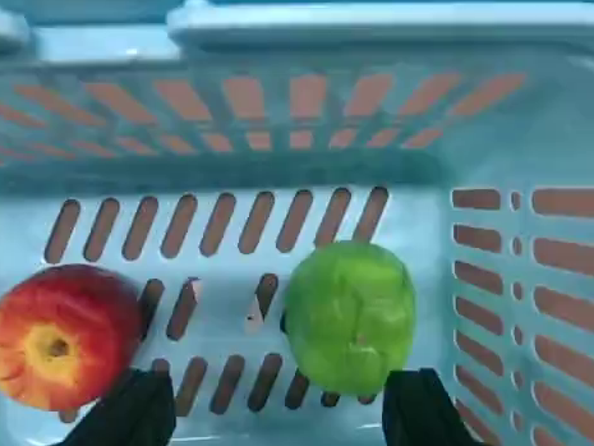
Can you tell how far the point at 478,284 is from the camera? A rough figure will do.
242 millimeters
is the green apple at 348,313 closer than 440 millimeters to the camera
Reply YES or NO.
YES
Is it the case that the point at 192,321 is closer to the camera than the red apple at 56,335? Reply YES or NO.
NO
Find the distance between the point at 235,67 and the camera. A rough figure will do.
124 millimeters
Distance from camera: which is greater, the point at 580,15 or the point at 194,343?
the point at 194,343
